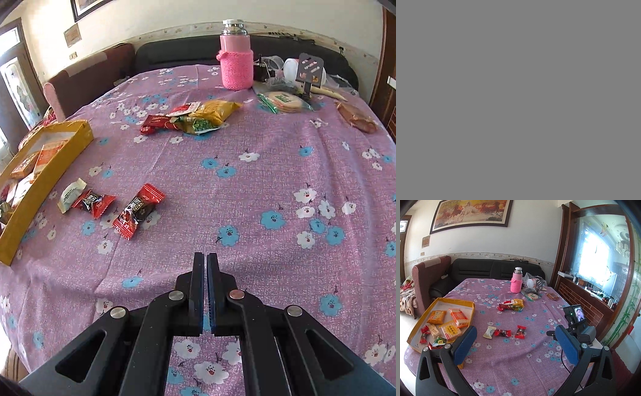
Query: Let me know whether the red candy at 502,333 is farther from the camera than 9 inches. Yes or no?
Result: yes
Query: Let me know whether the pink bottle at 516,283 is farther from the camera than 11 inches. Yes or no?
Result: yes
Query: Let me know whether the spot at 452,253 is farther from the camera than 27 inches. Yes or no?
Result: yes
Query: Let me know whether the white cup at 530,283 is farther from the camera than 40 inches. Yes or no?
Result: no
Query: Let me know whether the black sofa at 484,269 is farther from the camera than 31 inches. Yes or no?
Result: yes
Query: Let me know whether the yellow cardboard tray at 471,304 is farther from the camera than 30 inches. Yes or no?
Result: no
